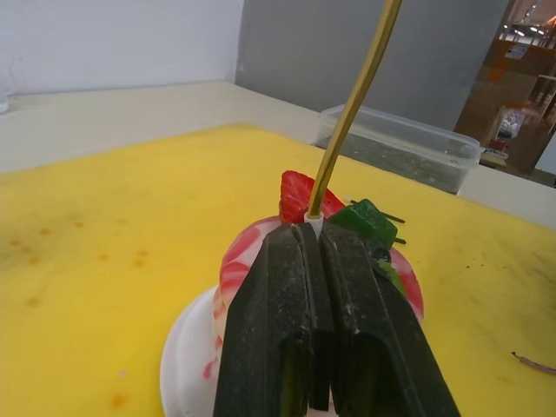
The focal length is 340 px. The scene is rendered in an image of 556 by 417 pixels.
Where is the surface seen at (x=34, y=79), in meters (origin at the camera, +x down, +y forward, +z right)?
(-0.186, 0.485, -0.352)

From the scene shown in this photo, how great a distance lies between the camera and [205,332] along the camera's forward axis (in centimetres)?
15.7

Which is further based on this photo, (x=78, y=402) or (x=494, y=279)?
(x=494, y=279)

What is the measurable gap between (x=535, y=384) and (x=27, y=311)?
26.3 cm

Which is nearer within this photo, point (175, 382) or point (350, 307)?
point (350, 307)

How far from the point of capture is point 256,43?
0.837 m

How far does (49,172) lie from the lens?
0.278 metres

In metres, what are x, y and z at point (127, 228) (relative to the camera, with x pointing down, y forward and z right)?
(0.013, 0.235, -0.105)

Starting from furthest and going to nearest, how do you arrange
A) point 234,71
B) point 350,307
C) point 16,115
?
point 234,71 → point 16,115 → point 350,307

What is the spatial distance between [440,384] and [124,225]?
22.6cm

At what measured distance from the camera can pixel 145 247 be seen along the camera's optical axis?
8.72 inches

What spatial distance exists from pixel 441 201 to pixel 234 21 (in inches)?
26.55

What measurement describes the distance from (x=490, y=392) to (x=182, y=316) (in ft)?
0.529

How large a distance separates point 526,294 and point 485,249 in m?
0.059

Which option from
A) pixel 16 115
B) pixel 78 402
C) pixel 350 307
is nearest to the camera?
pixel 350 307

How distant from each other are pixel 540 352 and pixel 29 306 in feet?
0.934

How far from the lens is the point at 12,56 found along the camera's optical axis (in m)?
0.454

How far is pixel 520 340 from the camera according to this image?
0.697ft

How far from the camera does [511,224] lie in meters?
0.373

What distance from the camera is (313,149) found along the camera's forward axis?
48.0 cm

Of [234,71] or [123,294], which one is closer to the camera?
[123,294]

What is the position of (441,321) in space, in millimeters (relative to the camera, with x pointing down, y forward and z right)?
(71, 215, 102)

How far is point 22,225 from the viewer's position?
0.214 meters
